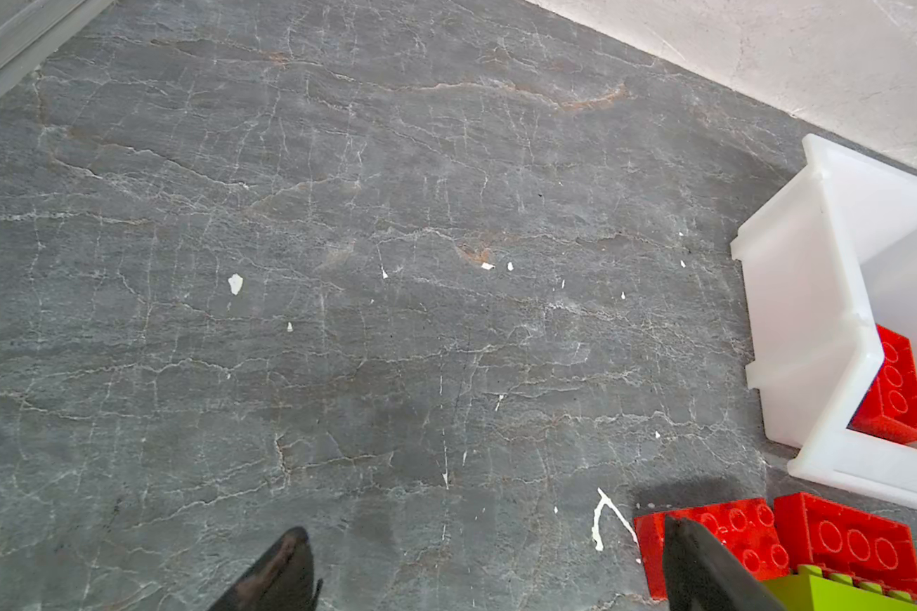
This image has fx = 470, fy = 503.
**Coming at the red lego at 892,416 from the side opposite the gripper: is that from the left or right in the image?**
Right

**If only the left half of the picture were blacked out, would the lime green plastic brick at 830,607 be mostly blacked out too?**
No

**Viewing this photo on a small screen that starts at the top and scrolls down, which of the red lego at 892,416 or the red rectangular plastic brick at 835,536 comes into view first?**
The red lego

